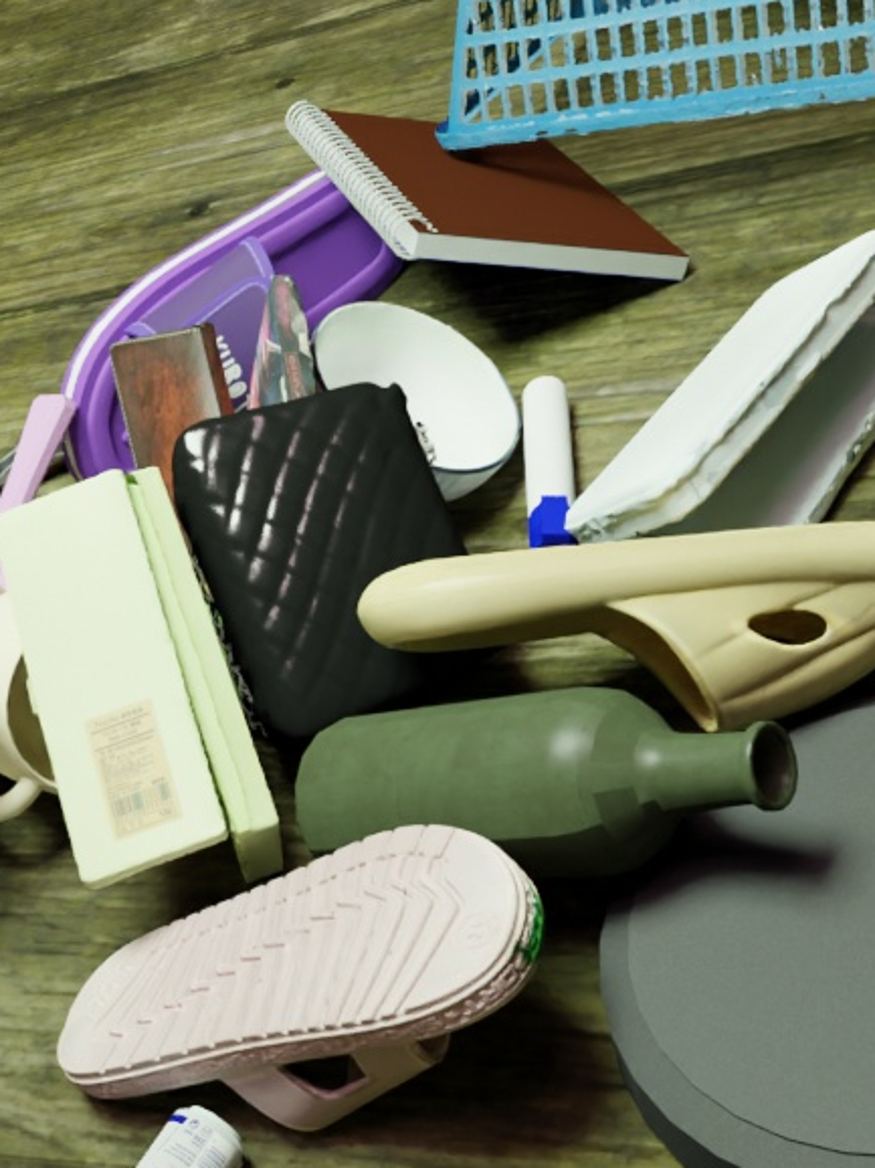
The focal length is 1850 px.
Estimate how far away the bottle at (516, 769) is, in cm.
71.3
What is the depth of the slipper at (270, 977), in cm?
72.2
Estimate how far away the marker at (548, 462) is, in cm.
92.4
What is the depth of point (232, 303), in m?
1.027
